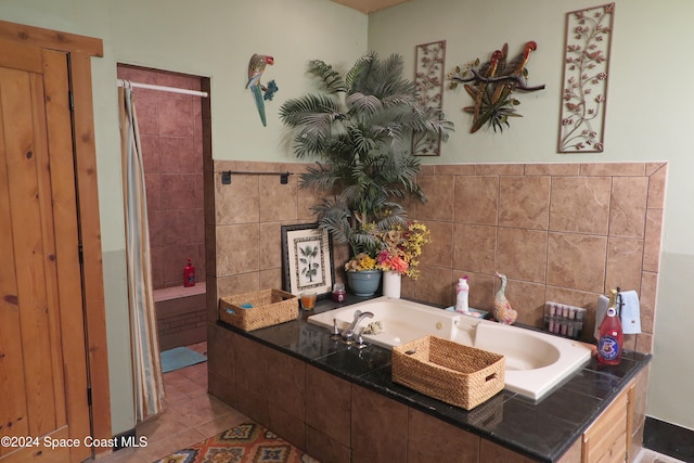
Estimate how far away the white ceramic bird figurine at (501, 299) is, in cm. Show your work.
Edge pixels: (505, 274), (505, 324)
Physical size ≈ 28.9 cm
Size in the image = 324 - 274 = 50 px
Focal length ≈ 470 px
Depth = focal length · physical size / size in the image = 470 · 28.9 / 50 = 271.7 cm
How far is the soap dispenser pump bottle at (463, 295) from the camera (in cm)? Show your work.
Edge pixels: (463, 276), (462, 313)
Physical size ≈ 23.0 cm
Size in the image = √((463 - 462)² + (313 - 276)²) = 37 px
Depth = focal length · physical size / size in the image = 470 · 23.0 / 37 = 292.2 cm
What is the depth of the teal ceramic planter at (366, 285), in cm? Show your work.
Edge pixels: (347, 282), (380, 282)
Physical size ≈ 23.4 cm
Size in the image = 380 - 347 = 33 px
Depth = focal length · physical size / size in the image = 470 · 23.4 / 33 = 333.3 cm
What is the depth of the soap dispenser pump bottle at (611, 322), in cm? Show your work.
Edge pixels: (613, 288), (608, 364)
Physical size ≈ 35.5 cm
Size in the image = √((613 - 608)² + (364 - 288)²) = 76 px
Depth = focal length · physical size / size in the image = 470 · 35.5 / 76 = 219.5 cm
